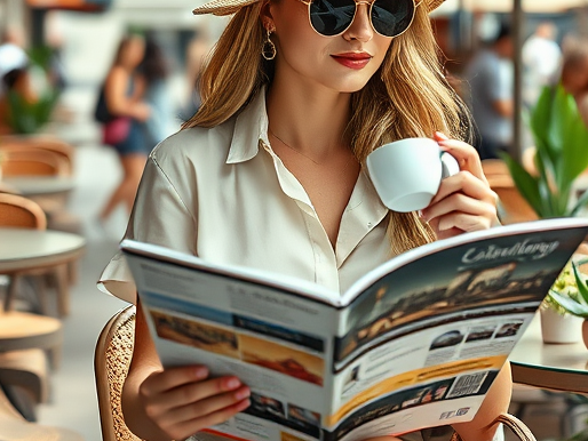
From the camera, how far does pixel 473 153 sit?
2.14 meters

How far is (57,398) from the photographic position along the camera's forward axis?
5.78m

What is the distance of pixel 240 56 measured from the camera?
8.03ft

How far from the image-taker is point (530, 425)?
16.2ft

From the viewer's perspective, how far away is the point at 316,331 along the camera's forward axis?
1672 millimetres

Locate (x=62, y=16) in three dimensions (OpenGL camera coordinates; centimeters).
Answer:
(-961, 848, -5687)

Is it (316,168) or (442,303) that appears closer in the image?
(442,303)

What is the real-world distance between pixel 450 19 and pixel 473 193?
776 inches

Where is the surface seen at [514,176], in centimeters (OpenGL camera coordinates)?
(62, 12, -382)

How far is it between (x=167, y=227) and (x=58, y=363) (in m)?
4.22

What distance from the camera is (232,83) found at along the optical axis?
8.04 ft

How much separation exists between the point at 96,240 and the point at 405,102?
8604mm

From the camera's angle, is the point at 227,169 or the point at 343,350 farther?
the point at 227,169

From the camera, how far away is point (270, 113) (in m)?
2.48

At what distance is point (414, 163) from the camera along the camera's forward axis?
6.65 feet

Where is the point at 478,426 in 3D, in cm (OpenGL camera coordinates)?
(30, -34, -225)

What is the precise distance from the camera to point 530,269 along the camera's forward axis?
6.03ft

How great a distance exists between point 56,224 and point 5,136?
265 centimetres

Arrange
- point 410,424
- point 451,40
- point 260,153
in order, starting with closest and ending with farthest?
point 410,424
point 260,153
point 451,40

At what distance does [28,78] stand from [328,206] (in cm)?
1003

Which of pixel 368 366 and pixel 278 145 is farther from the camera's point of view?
pixel 278 145

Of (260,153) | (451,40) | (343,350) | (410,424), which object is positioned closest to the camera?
(343,350)

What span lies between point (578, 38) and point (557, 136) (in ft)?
58.7
